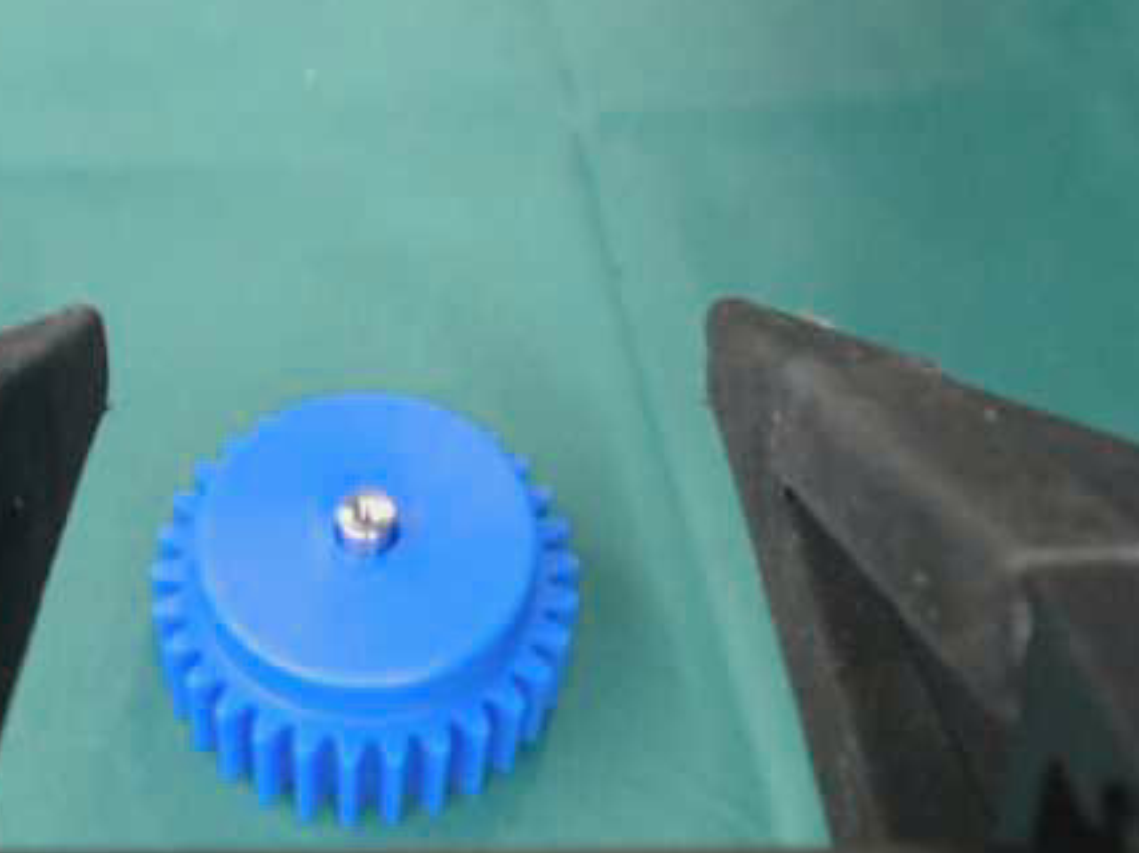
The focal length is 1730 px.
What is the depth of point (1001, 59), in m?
0.52
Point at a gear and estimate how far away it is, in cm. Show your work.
Location: (366, 574)
Edge pixels: (153, 609), (577, 609)
Span in the image = 577 - 153 = 424 px
Real span ~ 8.8 cm
Distance from the camera = focal length * real span / span in the image = 1730 * 8.8 / 424 = 35.9 cm
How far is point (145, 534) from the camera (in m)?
0.40
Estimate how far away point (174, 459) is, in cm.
40.9
